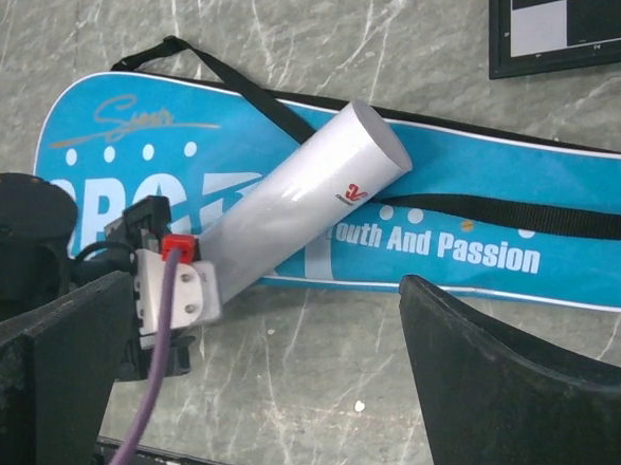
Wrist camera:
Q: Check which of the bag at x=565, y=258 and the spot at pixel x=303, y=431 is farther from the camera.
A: the spot at pixel x=303, y=431
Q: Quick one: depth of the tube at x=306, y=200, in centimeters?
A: about 33.5 centimeters
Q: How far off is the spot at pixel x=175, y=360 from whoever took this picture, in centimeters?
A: about 33.0 centimeters
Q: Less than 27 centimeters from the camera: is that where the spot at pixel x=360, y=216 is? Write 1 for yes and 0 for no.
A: 0
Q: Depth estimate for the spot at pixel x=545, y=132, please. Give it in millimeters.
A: about 355 millimeters
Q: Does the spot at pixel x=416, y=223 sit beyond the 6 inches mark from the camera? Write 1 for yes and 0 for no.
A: 1
